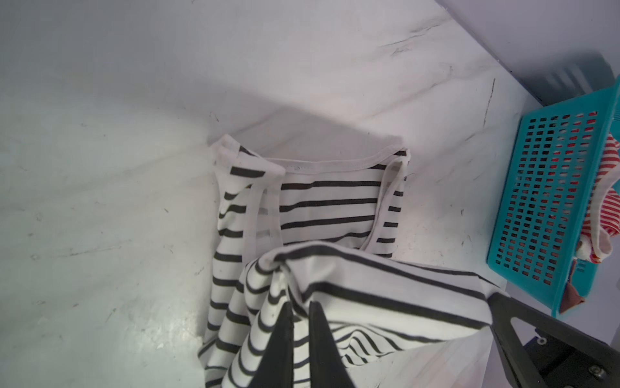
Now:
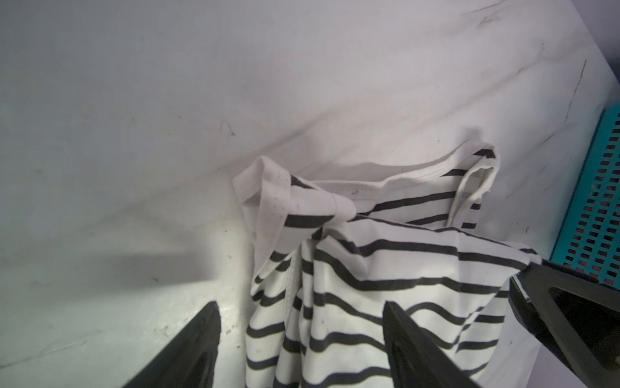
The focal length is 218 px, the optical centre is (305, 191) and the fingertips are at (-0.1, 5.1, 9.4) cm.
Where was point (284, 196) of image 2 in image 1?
[232, 156]
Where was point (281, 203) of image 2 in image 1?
[229, 159]
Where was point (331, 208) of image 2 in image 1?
[263, 167]
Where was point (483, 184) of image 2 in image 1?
[397, 175]
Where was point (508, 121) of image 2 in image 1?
[428, 122]
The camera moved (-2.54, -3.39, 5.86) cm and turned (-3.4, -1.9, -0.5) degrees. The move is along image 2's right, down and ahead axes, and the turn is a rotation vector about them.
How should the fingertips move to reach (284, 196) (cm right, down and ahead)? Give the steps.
In image 1: (232, 156)
Lens distortion: small, but non-square pixels can throw off triangulation
Depth by eye ≈ 8.7 cm
Right of the camera = (x − centre x) × depth ÷ focal length = (284 − 305) × 8.7 ÷ 218 = -0.8 cm
Down from the camera = (y − centre y) × depth ÷ focal length = (196 − 191) × 8.7 ÷ 218 = 0.2 cm
Offset = (right, down, depth) − fingertips = (-0.8, 0.2, 8.7) − (-0.1, 5.1, 9.4) = (-0.7, -4.9, -0.7) cm
Would closing now pinch that exact spot? no
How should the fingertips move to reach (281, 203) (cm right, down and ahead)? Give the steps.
In image 1: (229, 159)
Lens distortion: small, but non-square pixels can throw off triangulation
Depth by eye ≈ 8.7 cm
Right of the camera = (x − centre x) × depth ÷ focal length = (281 − 305) × 8.7 ÷ 218 = -1.0 cm
Down from the camera = (y − centre y) × depth ÷ focal length = (203 − 191) × 8.7 ÷ 218 = 0.5 cm
Offset = (right, down, depth) − fingertips = (-1.0, 0.5, 8.7) − (-0.1, 5.1, 9.4) = (-0.9, -4.6, -0.7) cm
Would closing now pinch that exact spot? no
